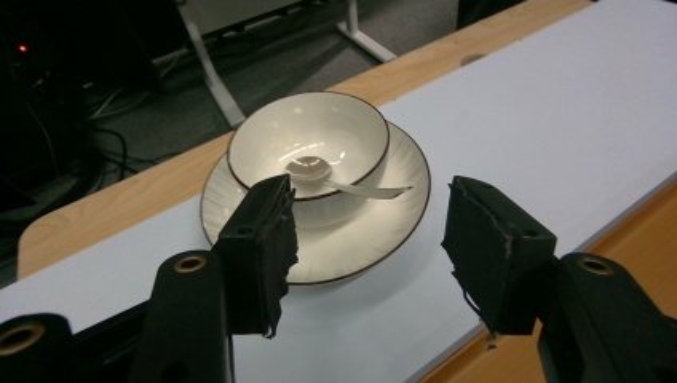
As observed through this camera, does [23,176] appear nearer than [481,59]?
No

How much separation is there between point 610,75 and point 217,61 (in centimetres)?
185.1

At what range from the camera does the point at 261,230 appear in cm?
7.7

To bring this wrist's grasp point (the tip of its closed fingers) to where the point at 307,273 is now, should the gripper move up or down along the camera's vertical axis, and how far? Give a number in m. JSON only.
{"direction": "down", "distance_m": 0.049}

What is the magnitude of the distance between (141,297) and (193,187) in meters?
0.129

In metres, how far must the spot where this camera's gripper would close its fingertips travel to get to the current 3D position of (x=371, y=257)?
0.132

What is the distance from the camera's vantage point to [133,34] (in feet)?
4.283

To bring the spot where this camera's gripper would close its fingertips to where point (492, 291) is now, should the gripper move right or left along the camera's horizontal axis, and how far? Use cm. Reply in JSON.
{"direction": "right", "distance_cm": 2.6}

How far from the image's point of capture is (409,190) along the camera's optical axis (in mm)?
276

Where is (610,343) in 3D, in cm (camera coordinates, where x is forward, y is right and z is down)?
(5.1, 4.1, 2.3)

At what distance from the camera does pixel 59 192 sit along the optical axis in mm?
1232

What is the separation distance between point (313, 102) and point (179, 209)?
156mm

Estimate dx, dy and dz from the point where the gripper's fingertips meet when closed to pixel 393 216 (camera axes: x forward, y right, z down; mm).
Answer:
(155, 33, 11)

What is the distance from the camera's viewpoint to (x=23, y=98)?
1015mm

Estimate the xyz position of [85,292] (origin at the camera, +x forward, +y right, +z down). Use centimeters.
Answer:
(26.8, -19.8, 7.9)

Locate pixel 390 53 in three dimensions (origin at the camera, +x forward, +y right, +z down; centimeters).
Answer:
(168.1, 25.1, -67.3)

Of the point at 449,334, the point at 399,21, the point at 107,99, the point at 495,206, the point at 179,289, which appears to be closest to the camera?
the point at 179,289

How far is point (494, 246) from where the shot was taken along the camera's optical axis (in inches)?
3.12

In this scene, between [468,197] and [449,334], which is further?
[449,334]

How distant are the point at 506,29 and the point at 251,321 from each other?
1.792 ft

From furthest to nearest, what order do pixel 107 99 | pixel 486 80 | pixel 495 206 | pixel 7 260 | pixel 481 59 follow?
1. pixel 107 99
2. pixel 7 260
3. pixel 481 59
4. pixel 486 80
5. pixel 495 206

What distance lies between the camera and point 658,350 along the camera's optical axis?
0.050 m

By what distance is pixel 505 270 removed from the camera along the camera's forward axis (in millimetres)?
75

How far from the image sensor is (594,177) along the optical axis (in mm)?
283

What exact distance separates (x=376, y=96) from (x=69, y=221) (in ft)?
1.177

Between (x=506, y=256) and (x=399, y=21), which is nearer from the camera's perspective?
(x=506, y=256)

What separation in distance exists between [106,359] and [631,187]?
347 millimetres
